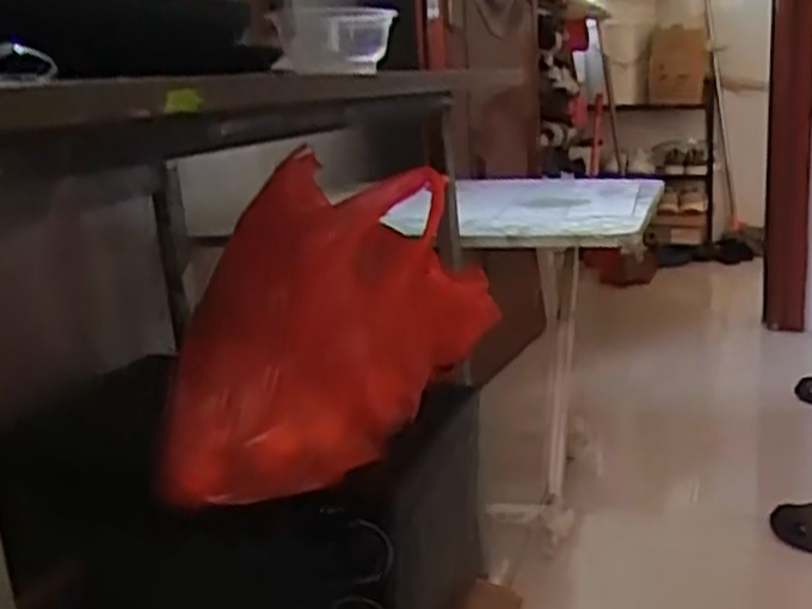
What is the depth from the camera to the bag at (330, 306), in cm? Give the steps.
Edges: (448, 179), (166, 500)
Actual span across the line of sight ≈ 39.9 cm
Span in the image = √((448 − 166)² + (500 − 179)²) = 427 px
Focal length ≈ 940 px
Depth = focal length × actual span ÷ span in the image = 940 × 39.9 ÷ 427 = 87.8 cm
